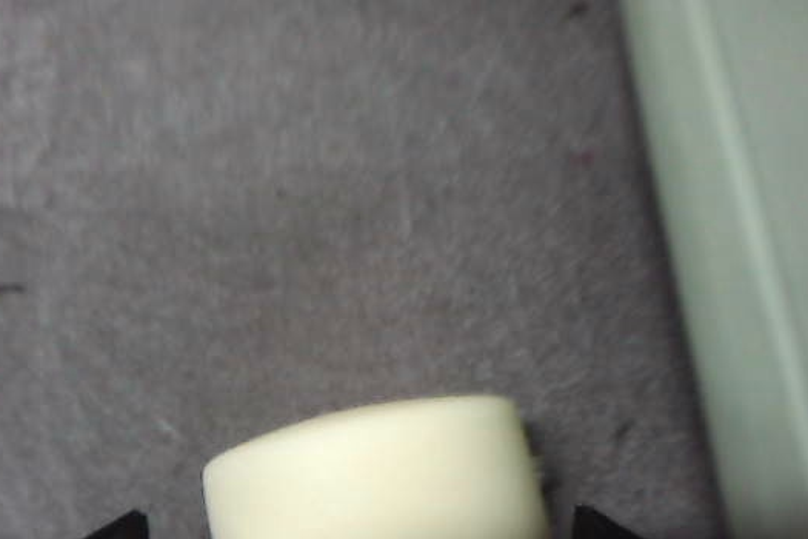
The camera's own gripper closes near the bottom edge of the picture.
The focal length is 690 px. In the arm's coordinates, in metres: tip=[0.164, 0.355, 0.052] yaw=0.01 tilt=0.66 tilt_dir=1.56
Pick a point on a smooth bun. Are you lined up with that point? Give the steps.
Smooth bun: at (377, 515)
Where the gripper would land if lowered vertically: (365, 532)
Gap right in the picture ≈ 0.002 m
Gap up in the picture ≈ 0.002 m
Picture right, in the arm's axes = (cos(yaw), sin(yaw)) = (cos(0.01), sin(0.01)) = (1.000, 0.010)
Picture up, in the arm's axes = (-sin(yaw), cos(yaw)) = (-0.010, 1.000)
Move = gap right × picture right + gap up × picture up = 0.002 × (1.000, 0.010) + 0.002 × (-0.010, 1.000) = (0.002, 0.002) m
New position = tip + move = (0.164, 0.355) + (0.002, 0.002) = (0.166, 0.357) m
Length of the move = √(0.002² + 0.002²) = 0.003 m
Lined up (within 0.02 m)? 0.003 < 0.02, so yes
